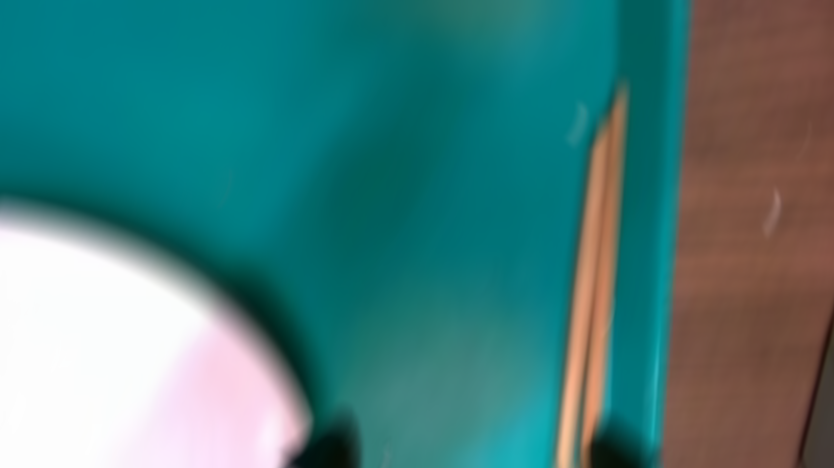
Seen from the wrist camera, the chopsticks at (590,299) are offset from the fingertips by 1.7 inches right.
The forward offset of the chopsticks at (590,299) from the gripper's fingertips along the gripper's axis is 3.5 inches.
